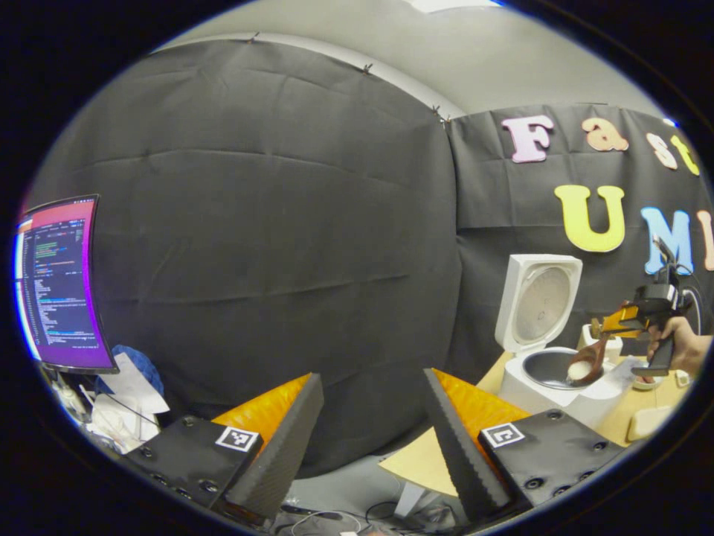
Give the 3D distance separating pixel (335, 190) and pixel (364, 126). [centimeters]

around 38.5 centimetres

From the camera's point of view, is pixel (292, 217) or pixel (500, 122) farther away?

pixel (500, 122)

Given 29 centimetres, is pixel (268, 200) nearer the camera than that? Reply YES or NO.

NO

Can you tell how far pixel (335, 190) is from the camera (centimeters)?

around 69.4 centimetres

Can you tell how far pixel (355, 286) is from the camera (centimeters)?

around 77.4 centimetres

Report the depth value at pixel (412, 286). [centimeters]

around 95.8 centimetres

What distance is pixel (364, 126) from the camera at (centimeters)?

around 78.3 centimetres

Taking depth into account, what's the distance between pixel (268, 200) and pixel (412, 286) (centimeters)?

around 67.1 centimetres

